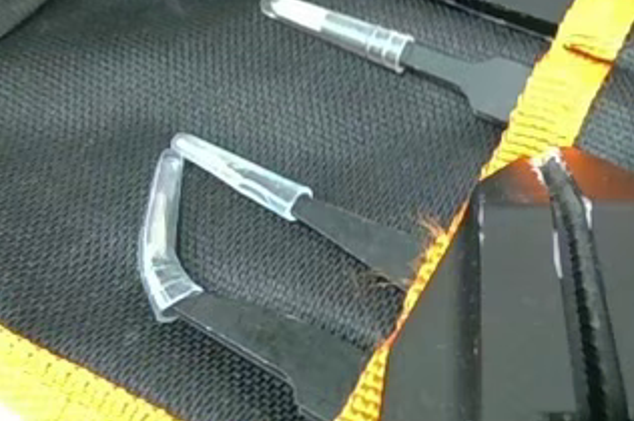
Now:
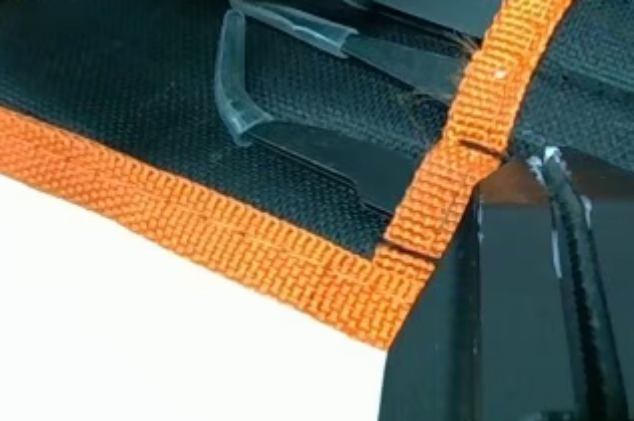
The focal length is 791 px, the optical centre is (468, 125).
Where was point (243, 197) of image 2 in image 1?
[157, 398]
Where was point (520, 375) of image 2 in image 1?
on the gripper
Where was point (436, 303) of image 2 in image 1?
on the gripper
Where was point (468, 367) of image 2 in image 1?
on the gripper
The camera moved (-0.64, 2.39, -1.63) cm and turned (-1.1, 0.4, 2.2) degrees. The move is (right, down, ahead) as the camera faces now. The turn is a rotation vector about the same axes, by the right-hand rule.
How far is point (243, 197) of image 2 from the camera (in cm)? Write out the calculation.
Same point in image 1: (157, 398)
Lens distortion: small
Corrected for the turn = (157, 398) rotated by (1.1, -0.4, -2.2) degrees = (163, 394)
Parallax in y = 394 − 197 = 197 px
Pixels from centre = 394 − 125 = 269 px
Depth = (focal length × move down − pixels from centre × move ahead) / parallax = (791 × 2.39 − 269 × (-1.63)) / 197 = (1890.49 − (-438.47)) / 197 = 2328.96 / 197 = 11.8 cm
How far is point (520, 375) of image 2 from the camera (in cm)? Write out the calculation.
Same point in image 1: it moves with the camera, so can't triangulate
Depth by eye ≈ 5.9 cm
